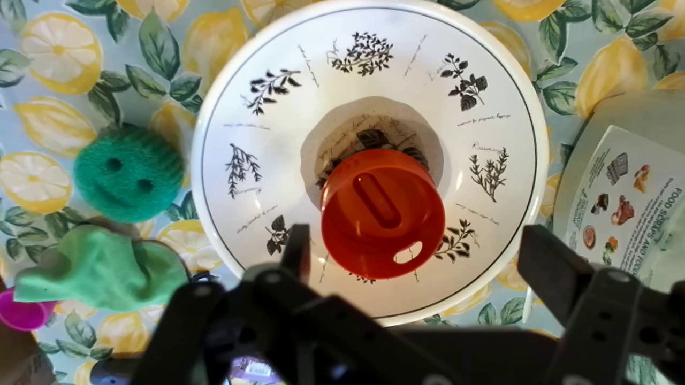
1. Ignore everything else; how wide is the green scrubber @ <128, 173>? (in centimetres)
approx. 10.3 cm
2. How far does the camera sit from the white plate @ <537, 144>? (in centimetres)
approx. 35.4 cm
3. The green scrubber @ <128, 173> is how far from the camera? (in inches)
approx. 15.5 in
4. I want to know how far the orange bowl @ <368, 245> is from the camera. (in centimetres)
approx. 43.1 cm
